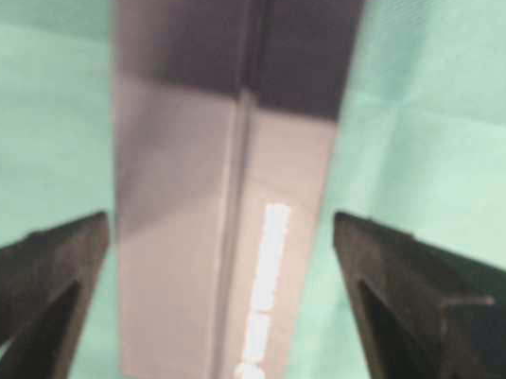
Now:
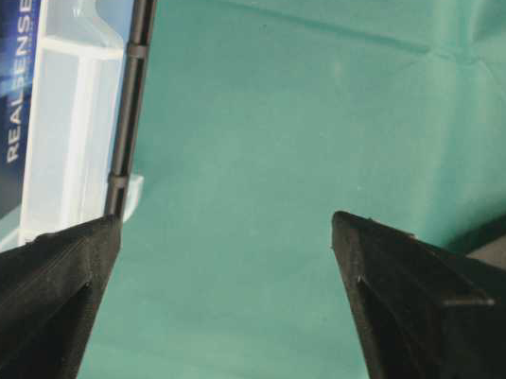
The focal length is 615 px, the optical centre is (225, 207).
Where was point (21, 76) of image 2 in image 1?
out of view
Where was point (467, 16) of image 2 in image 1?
out of view
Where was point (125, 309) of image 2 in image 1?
out of view
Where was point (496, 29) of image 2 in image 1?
out of view
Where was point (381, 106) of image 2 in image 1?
out of view
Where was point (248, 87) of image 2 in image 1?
out of view
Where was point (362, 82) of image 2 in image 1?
out of view
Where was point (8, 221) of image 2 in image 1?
out of view
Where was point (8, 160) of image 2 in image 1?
out of view
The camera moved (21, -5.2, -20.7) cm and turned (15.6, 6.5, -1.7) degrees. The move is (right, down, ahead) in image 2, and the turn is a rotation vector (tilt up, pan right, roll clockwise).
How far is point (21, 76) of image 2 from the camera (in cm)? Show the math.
Match in image 1: out of view, so can't triangulate
Depth by eye ≈ 28.9 cm
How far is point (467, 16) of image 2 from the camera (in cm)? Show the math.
Match in image 1: out of view, so can't triangulate
Depth by eye ≈ 33.5 cm
